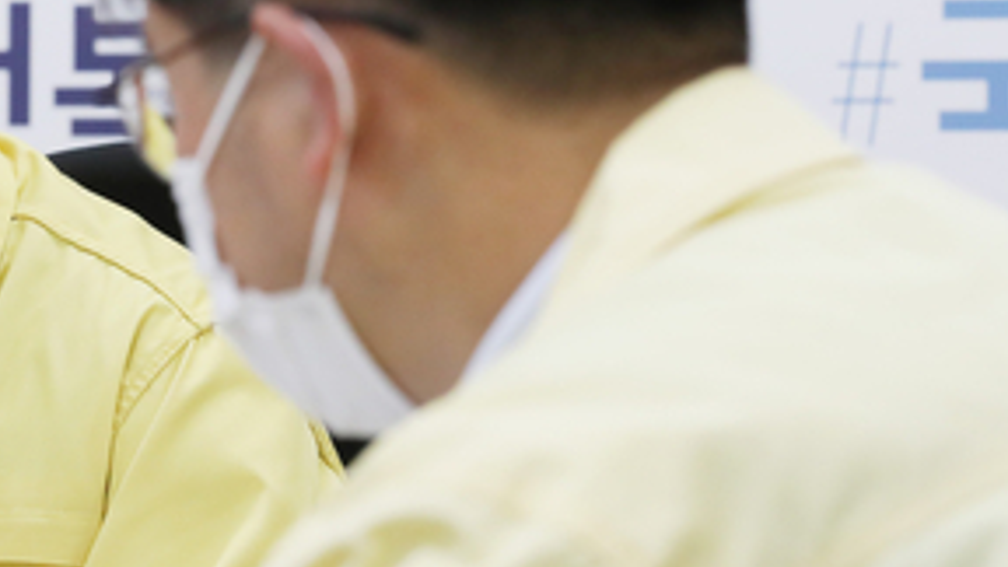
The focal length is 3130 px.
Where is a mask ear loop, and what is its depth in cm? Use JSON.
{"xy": [341, 152], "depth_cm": 87.2}
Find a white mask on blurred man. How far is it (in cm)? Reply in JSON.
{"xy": [306, 309], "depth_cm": 91.9}
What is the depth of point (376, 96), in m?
0.869
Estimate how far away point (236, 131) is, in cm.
90.5
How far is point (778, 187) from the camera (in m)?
0.835
